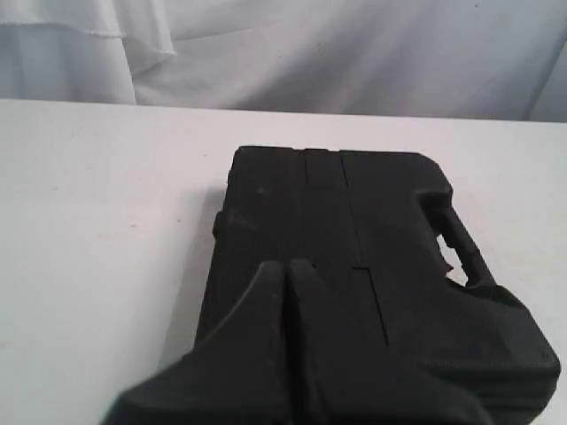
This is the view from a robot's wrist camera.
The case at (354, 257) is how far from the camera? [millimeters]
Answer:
311 mm.
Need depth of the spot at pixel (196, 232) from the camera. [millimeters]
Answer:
417 mm.
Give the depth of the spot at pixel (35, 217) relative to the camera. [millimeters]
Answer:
427 mm.
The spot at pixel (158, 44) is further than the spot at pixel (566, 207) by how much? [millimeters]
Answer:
335 mm.
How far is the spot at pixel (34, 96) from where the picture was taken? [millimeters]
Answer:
807 mm.
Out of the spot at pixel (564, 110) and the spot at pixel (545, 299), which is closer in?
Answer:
The spot at pixel (545, 299).
